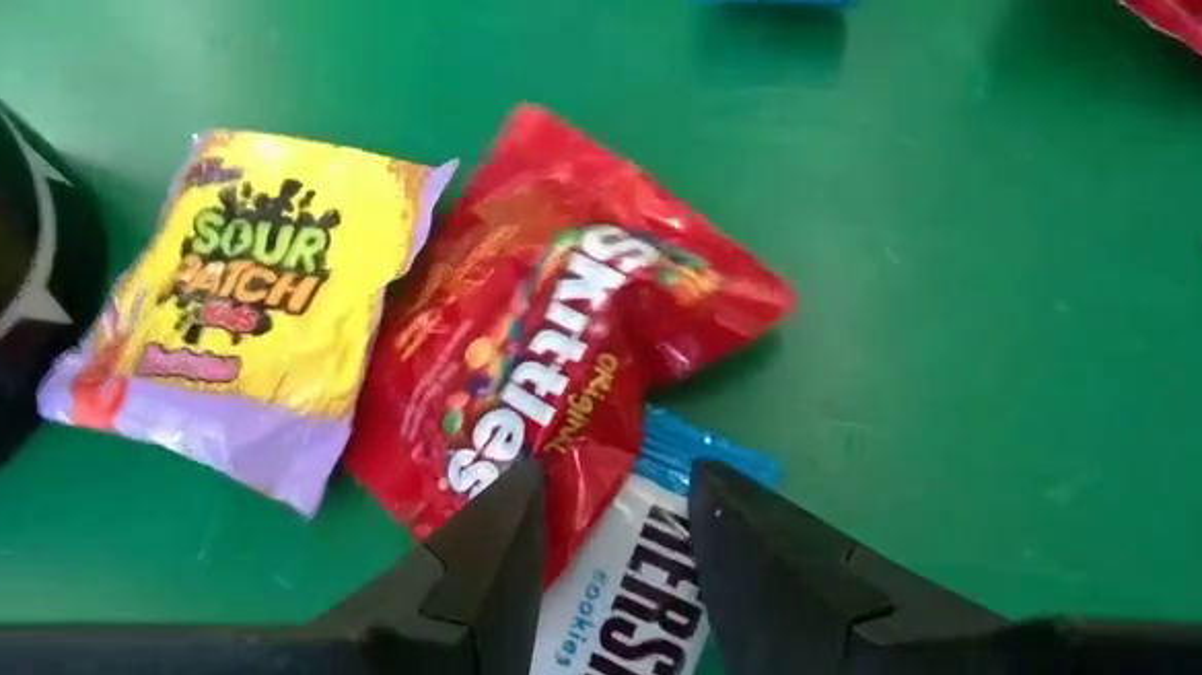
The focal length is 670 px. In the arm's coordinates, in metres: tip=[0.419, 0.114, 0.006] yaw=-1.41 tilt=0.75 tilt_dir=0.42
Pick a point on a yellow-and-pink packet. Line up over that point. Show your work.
Yellow-and-pink packet: at (252, 289)
Spot straight below the gripper: (633, 501)
Gap right in the picture ≈ -0.079 m
Gap up in the picture ≈ 0.047 m
Picture right, in the arm's axes = (cos(yaw), sin(yaw)) = (cos(-1.41), sin(-1.41)) = (0.160, -0.987)
Picture up, in the arm's axes = (-sin(yaw), cos(yaw)) = (0.987, 0.160)
Move = gap right * picture right + gap up * picture up = -0.079 * (0.160, -0.987) + 0.047 * (0.987, 0.160) = (0.034, 0.085) m
Goal = tip + move = (0.419, 0.114) + (0.034, 0.085) = (0.453, 0.199) m
Distance to move = sqrt(0.034^2 + 0.085^2) = 0.092 m
Lined up before the move (within 0.02 m)? 0.092 >= 0.02, so no
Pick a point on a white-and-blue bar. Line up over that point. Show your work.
White-and-blue bar: at (612, 616)
Spot straight below the gripper: (633, 501)
Gap right in the picture ≈ -0.005 m
Gap up in the picture ≈ -0.019 m
Picture right, in the arm's axes = (cos(yaw), sin(yaw)) = (cos(-1.41), sin(-1.41)) = (0.160, -0.987)
Picture up, in the arm's axes = (-sin(yaw), cos(yaw)) = (0.987, 0.160)
Move = gap right * picture right + gap up * picture up = -0.005 * (0.160, -0.987) + (-0.019) * (0.987, 0.160) = (-0.020, 0.002) m
Goal = tip + move = (0.419, 0.114) + (-0.020, 0.002) = (0.399, 0.116) m
Distance to move = sqrt((-0.020)^2 + 0.002^2) = 0.02010 m
Lined up before the move (within 0.02 m)? 0.02010 >= 0.02, so no
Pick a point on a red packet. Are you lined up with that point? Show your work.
Red packet: at (540, 352)
Spot straight below the gripper: (633, 501)
Gap right in the picture ≈ -0.014 m
Gap up in the picture ≈ 0.025 m
Picture right, in the arm's axes = (cos(yaw), sin(yaw)) = (cos(-1.41), sin(-1.41)) = (0.160, -0.987)
Picture up, in the arm's axes = (-sin(yaw), cos(yaw)) = (0.987, 0.160)
Move = gap right * picture right + gap up * picture up = -0.014 * (0.160, -0.987) + 0.025 * (0.987, 0.160) = (0.022, 0.018) m
Goal = tip + move = (0.419, 0.114) + (0.022, 0.018) = (0.441, 0.132) m
Distance to move = sqrt(0.022^2 + 0.018^2) = 0.028 m
Lined up (within 0.02 m)? 0.028 >= 0.02, so no
